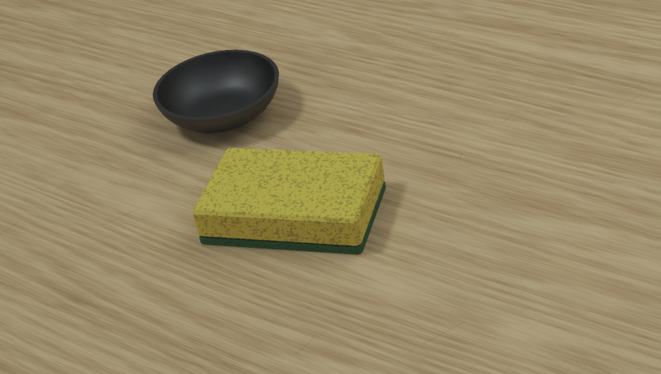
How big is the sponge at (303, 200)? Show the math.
Actual size ≈ 11.0 cm
Edge pixels: (200, 196), (378, 204)
Size in the image = √((378 - 200)² + (204 - 196)²) = 178 px
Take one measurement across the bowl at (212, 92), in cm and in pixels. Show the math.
Actual size ≈ 8.7 cm
Edge pixels: (155, 104), (278, 79)
Size in the image = √((278 - 155)² + (104 - 79)²) = 126 px
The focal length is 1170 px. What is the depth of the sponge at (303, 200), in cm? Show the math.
Distance = focal length × actual size / size in the image = 1170 × 11.0 / 178 = 72.3 cm
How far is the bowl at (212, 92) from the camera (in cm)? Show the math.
Distance = focal length × actual size / size in the image = 1170 × 8.7 / 126 = 80.8 cm
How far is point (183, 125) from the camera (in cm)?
80.5
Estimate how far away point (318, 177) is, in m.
0.72
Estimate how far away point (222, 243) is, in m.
0.72
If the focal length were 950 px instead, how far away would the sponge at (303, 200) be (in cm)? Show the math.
Distance = focal length × actual size / size in the image = 950 × 11.0 / 178 = 58.7 cm
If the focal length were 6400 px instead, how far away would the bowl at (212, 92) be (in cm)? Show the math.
Distance = focal length × actual size / size in the image = 6400 × 8.7 / 126 = 441.9 cm
